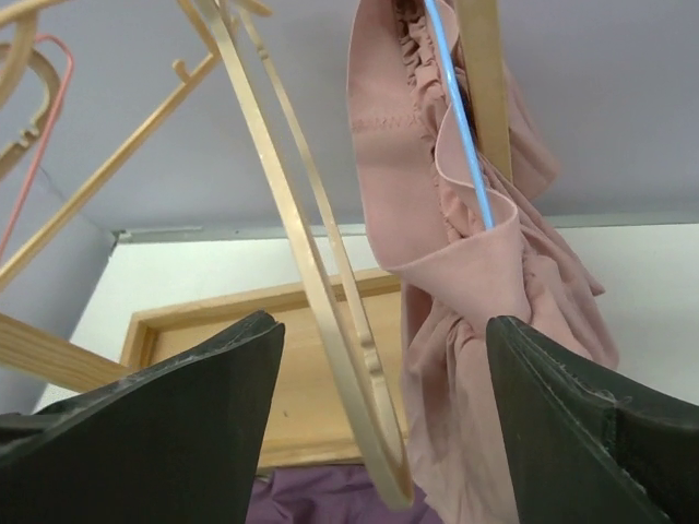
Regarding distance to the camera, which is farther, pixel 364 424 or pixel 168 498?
pixel 364 424

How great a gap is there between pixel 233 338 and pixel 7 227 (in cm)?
79.3

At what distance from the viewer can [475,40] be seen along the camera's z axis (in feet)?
0.683

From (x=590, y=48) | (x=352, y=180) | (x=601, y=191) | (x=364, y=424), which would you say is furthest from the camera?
(x=352, y=180)

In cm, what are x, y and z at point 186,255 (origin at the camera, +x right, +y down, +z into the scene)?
(-27.8, -1.0, 83.4)

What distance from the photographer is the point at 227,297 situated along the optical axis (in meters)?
0.693

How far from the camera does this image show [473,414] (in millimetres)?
183

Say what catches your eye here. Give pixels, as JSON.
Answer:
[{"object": "wooden hanger", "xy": [314, 273]}]

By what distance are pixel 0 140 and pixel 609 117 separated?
0.848 meters

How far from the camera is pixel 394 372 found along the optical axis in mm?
597

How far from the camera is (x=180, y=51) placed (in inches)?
21.54

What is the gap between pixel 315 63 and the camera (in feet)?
1.722

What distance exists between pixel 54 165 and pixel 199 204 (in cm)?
22.8

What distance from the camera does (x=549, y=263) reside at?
19.7 cm

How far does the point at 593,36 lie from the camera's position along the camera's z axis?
42.4 cm

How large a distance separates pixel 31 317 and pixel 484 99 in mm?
841

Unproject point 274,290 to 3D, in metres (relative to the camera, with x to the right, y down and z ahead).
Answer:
(-0.103, 0.041, 0.673)

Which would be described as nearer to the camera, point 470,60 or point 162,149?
point 470,60
